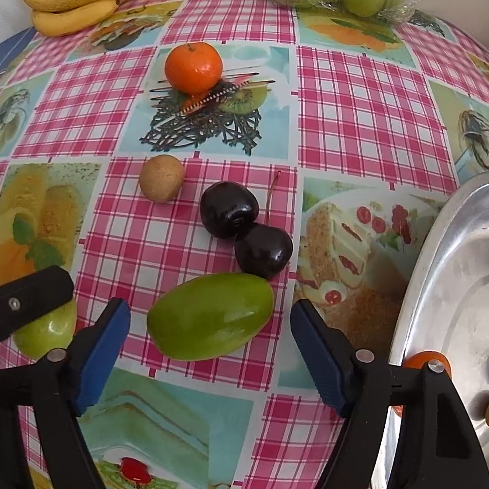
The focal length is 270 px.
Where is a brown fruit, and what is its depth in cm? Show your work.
Position in the image: (162, 177)
Endpoints: (157, 203), (165, 155)
Span in pixels = √((165 - 157)² + (203 - 155)²) = 49 px
Actual span ≈ 2.6 cm
Depth = focal length · actual span / span in pixels = 270 · 2.6 / 49 = 14.3 cm
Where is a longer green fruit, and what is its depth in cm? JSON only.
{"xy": [210, 317], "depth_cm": 10.3}
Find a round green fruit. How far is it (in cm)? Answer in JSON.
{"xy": [46, 332], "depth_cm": 11.4}
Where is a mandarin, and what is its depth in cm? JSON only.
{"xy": [194, 68], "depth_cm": 15.3}
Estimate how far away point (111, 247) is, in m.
0.153
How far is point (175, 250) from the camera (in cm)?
14.6
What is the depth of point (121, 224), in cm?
15.7
